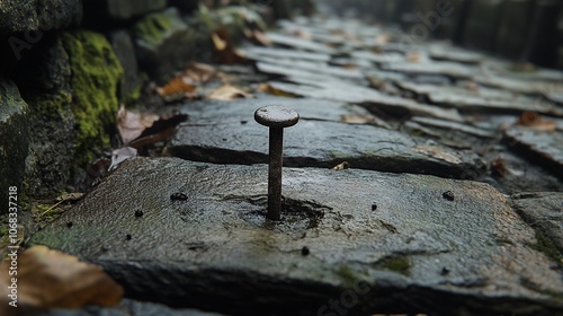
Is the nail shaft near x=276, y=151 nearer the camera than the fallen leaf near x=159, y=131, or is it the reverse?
It looks like the nail shaft is nearer.
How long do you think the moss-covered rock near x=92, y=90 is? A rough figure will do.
Best guess, 6 inches.
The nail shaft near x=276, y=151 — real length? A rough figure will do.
I'd put the nail shaft near x=276, y=151 at 4 inches.
